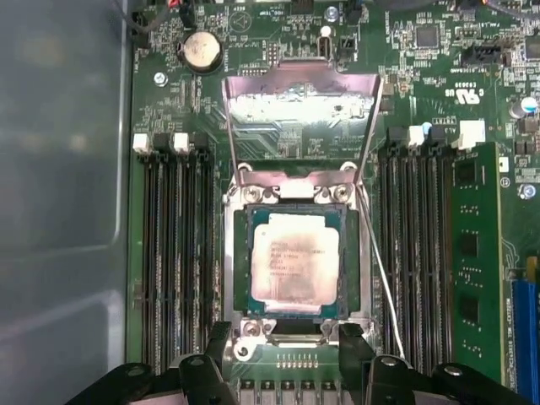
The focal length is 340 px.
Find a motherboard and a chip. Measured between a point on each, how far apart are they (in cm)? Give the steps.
Motherboard: at (334, 170), depth ≈ 17.6 cm
Chip: at (426, 33), depth ≈ 18.1 cm
Offset in the image plane ≈ 9.2 cm
Depth offset = 18.1 - 17.6 = 0.5 cm
Total distance = √(offset in the image plane² + depth offset²) = √(9.2² + 0.5²) = 9.2 cm
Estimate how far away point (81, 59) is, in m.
0.14
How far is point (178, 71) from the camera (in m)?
0.18
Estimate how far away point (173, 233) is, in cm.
17.7
